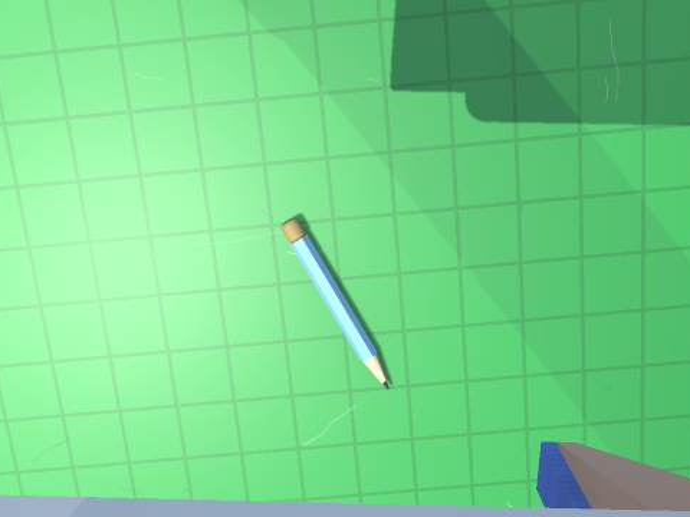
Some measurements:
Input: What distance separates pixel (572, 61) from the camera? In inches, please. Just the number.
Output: 11.6
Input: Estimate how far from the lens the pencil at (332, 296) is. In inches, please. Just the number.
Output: 12.2
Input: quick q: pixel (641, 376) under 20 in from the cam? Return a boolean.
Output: True
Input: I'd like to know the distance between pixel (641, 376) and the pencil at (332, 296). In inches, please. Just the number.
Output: 5.8
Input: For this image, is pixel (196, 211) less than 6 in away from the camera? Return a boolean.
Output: False
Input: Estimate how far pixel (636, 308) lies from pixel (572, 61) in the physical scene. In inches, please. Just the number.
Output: 4.5
